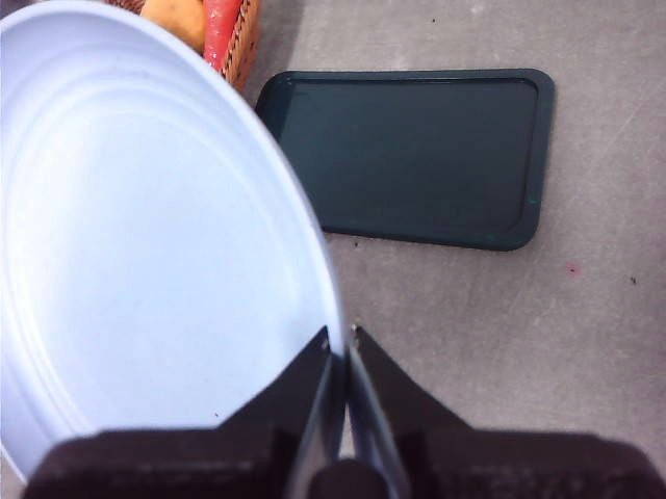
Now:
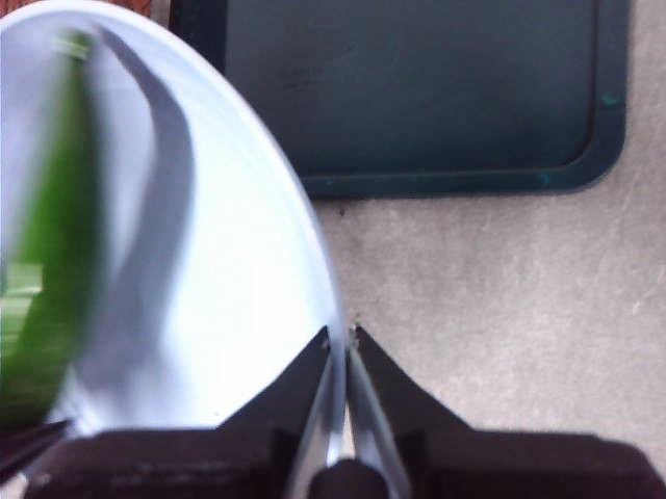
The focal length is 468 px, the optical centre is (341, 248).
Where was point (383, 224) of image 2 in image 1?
[384, 254]
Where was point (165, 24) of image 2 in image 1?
[253, 109]
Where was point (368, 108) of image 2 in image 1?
[386, 183]
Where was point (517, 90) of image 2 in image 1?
[479, 189]
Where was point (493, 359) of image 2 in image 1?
[446, 347]
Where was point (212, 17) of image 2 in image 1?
[288, 111]
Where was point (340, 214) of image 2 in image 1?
[355, 245]
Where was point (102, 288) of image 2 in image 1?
hidden
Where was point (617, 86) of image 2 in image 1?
[536, 195]
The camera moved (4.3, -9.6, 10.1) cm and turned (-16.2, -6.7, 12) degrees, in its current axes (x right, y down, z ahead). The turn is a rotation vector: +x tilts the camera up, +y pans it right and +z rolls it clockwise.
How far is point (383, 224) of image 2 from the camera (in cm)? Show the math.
Match in image 1: (384, 254)
Lens distortion: small
Corrected for the turn = (384, 254) rotated by (16.2, 6.7, -12) degrees = (429, 102)
Disparity in y = 102 - 224 = -122 px
Pixels from centre = 102 - 248 = -146 px
Depth = (focal length · move down - pixels from centre · move ahead) / disparity = (468 · (-9.6) - (-146) · 10.1) / (-122) = (-4492.8 - (-1474.6)) / (-122) = -3018.2 / (-122) = 24.7 cm
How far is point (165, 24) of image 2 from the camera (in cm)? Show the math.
Match in image 1: (253, 109)
Lens distortion: small
Corrected for the turn = (253, 109) rotated by (16.2, 6.7, -12) degrees = (256, -28)
Disparity in x = 256 - 165 = 91 px
Pixels from centre = 256 - 341 = -85 px
Depth = (focal length · move right - pixels from centre · move ahead) / disparity = (468 · 4.3 - (-85) · 10.1) / 91 = (2012.4 - (-858.5)) / 91 = 2870.9 / 91 = 31.5 cm
